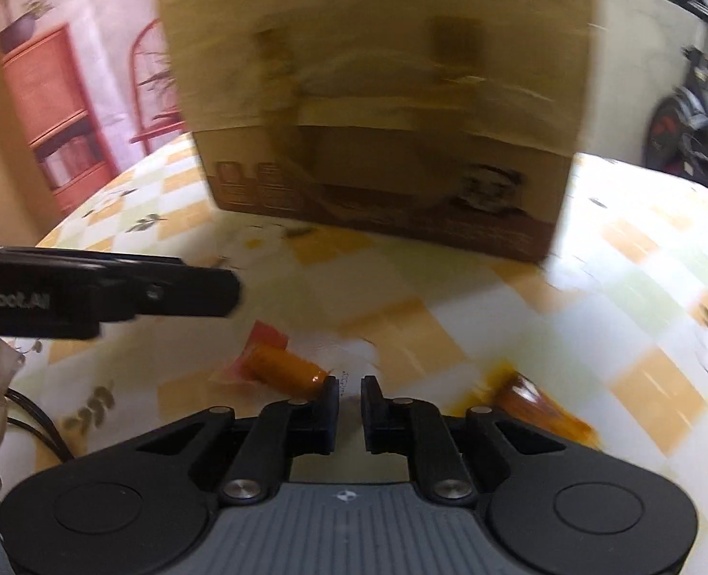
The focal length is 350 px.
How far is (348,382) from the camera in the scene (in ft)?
0.574

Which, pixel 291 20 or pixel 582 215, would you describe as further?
pixel 582 215

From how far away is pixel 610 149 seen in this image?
122.4 centimetres

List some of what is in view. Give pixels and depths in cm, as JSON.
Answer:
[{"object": "box", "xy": [383, 124], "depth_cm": 19.1}, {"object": "orange snack", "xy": [284, 366], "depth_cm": 15.3}]

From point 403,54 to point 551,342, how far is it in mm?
176

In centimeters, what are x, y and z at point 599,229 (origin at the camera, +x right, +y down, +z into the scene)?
(20.5, -5.0, 24.5)

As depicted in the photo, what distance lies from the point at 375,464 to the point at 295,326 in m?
0.095

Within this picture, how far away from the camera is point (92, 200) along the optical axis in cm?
41.1

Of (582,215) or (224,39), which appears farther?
(582,215)

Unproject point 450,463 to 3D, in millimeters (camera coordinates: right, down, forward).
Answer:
(19, 35, 64)

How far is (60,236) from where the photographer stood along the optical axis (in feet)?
1.134

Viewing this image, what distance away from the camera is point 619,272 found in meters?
0.207

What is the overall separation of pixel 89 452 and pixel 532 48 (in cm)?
32.1

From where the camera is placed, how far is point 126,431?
0.158m

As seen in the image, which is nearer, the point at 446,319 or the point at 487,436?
the point at 487,436

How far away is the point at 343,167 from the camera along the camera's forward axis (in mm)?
228

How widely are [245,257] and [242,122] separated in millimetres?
101

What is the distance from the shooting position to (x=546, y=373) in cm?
16.3
